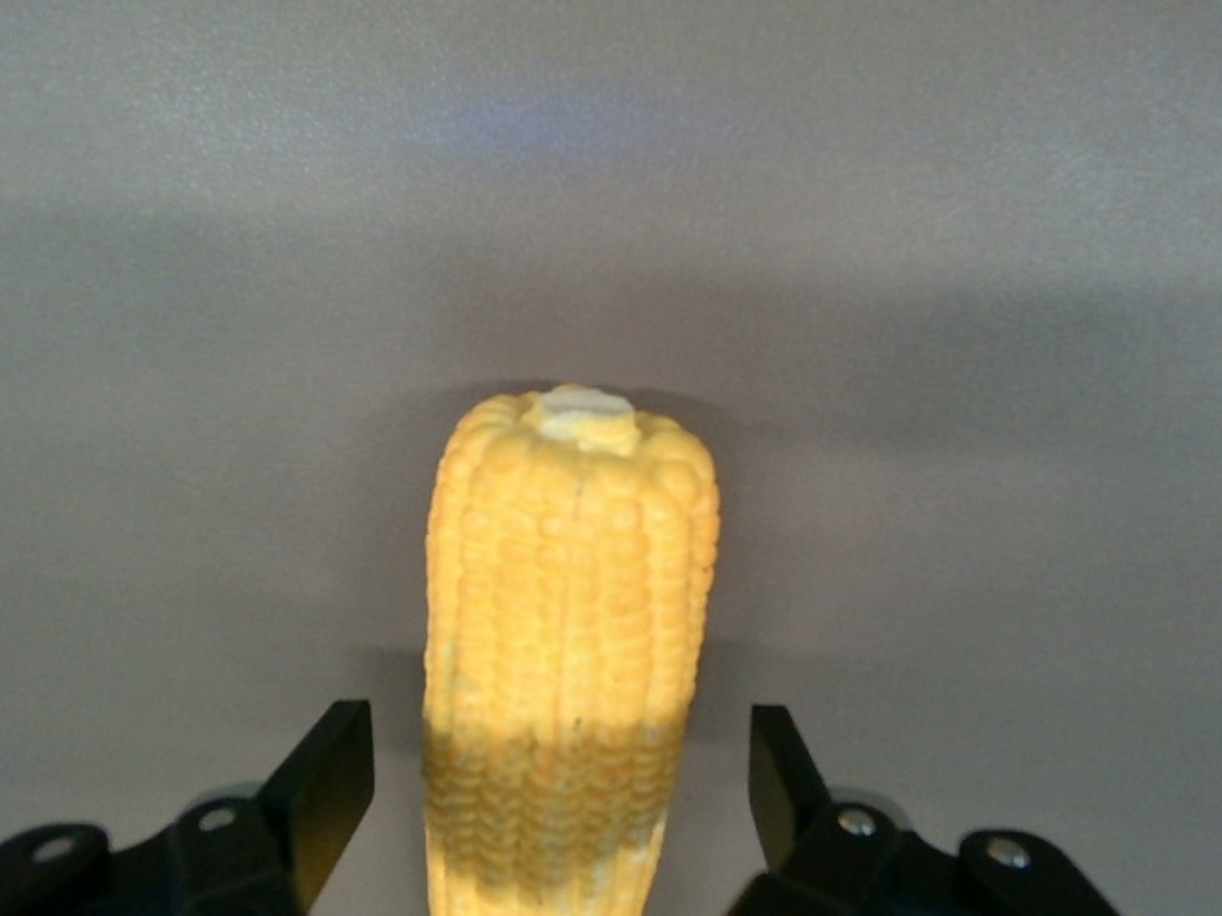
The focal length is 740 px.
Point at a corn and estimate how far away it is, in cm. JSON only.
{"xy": [575, 497], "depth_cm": 11.3}
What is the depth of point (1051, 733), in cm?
16.7
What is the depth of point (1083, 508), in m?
0.151
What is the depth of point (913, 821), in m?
0.176
